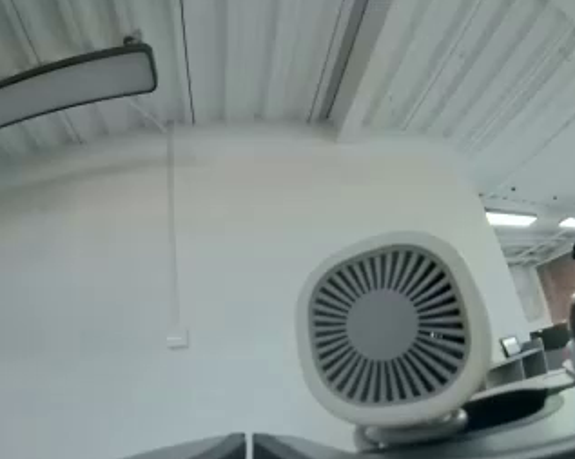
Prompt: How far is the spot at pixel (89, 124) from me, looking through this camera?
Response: about 4.6 ft

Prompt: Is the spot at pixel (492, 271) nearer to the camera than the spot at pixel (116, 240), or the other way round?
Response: the spot at pixel (116, 240)

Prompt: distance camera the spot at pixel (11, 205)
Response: about 3.9 ft

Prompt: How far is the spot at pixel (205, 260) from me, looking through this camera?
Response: about 4.0 ft

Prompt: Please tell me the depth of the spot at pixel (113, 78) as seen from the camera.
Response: about 3.1 ft

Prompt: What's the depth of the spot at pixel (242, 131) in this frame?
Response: about 5.5 ft

